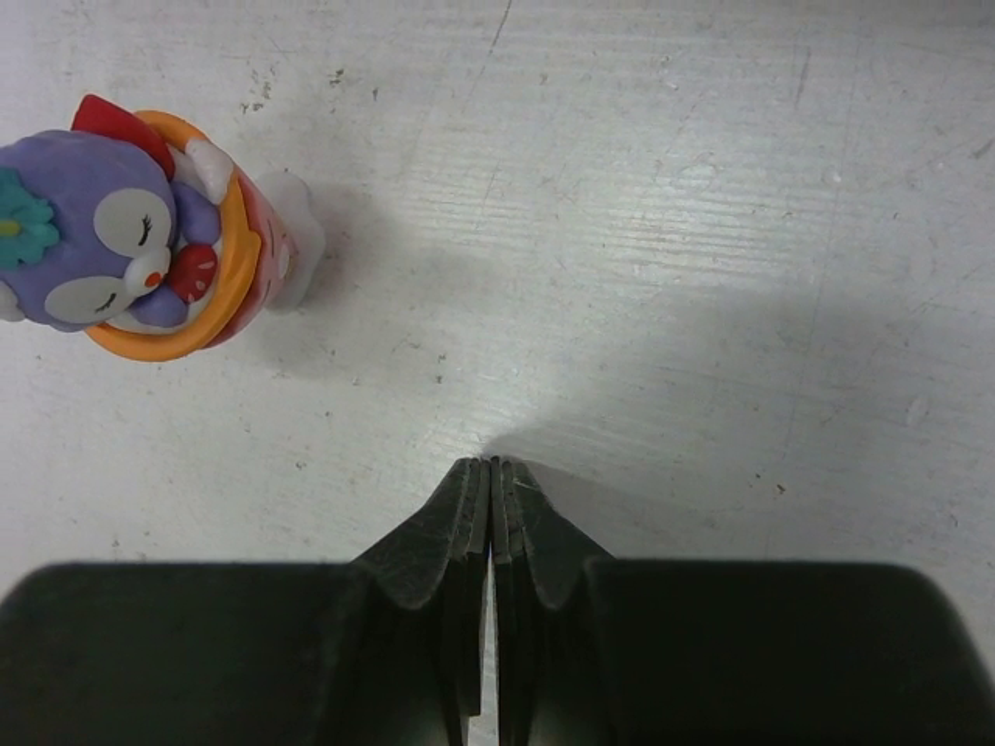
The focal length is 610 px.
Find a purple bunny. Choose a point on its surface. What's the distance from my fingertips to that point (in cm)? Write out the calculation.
Where the fingertips would meet: at (482, 448), depth: about 14.9 cm
Purple bunny: at (122, 218), depth: about 10.3 cm
Ahead = object depth - fingertip depth = 10.3 - 14.9 = -4.6 cm
Right of the fingertips: about -6.1 cm
Down from the fingertips: about -4.5 cm
Distance = sqrt(ahead^2 + right^2 + down^2) = sqrt((-4.6)^2 + (-6.1)^2 + (-4.5)^2) = 8.9 cm
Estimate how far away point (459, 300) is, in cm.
15.3
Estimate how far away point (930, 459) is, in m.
0.122
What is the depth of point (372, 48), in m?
0.154
